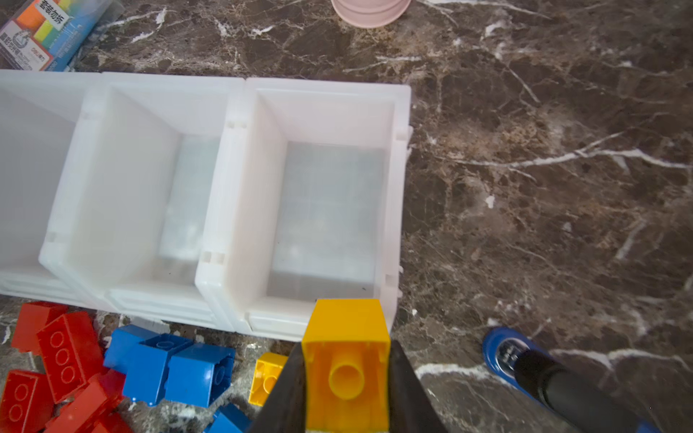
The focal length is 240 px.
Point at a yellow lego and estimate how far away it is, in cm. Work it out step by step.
Pixel: (347, 360)
Endpoints: (305, 366), (388, 366)
Apparent span = 388 - 305 = 83 px
True span ≈ 2.7 cm
Distance = focal length × true span / apparent span = 240 × 2.7 / 83 = 7.8 cm
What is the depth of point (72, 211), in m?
0.174
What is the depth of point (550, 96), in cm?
23.7
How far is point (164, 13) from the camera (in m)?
0.297
